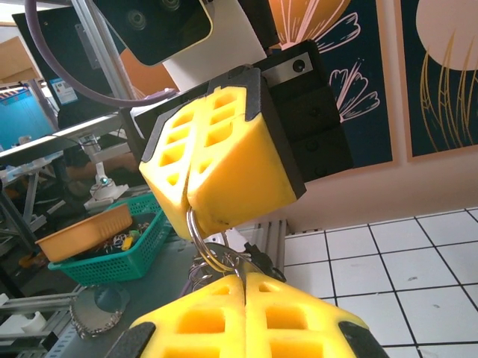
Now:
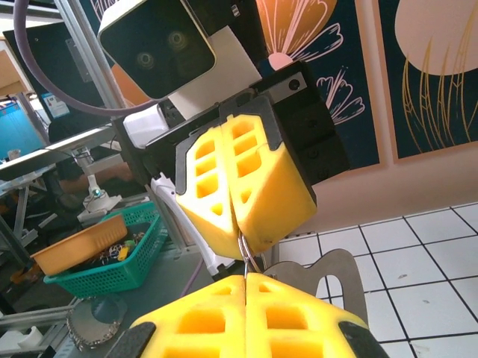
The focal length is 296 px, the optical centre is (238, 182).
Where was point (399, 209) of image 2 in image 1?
[411, 209]
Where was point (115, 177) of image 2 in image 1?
[122, 166]
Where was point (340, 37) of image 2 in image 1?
[357, 27]
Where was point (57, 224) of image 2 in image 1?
[65, 210]
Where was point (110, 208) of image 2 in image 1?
[116, 197]
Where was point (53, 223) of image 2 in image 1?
[61, 210]
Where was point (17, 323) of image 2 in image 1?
[22, 307]
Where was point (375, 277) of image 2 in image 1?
[383, 278]
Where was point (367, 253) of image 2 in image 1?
[376, 253]
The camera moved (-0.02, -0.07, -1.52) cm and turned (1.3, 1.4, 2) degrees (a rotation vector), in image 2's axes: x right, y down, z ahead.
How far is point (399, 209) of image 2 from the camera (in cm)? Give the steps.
Match in image 1: (411, 209)
Lens distortion: small
Without the rotation = (411, 209) rotated by (-1.3, -1.4, -2) degrees = (403, 209)
Parallax in x = 403 − 399 = 4 px, too small to triangulate
Estimated depth ≈ 71.2 cm
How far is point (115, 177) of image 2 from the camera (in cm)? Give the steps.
Match in image 1: (122, 166)
Lens distortion: small
Without the rotation = (122, 166) rotated by (-1.3, -1.4, -2) degrees = (113, 177)
Parallax in x = 113 − 115 = -2 px, too small to triangulate
Estimated depth ≈ 142.5 cm
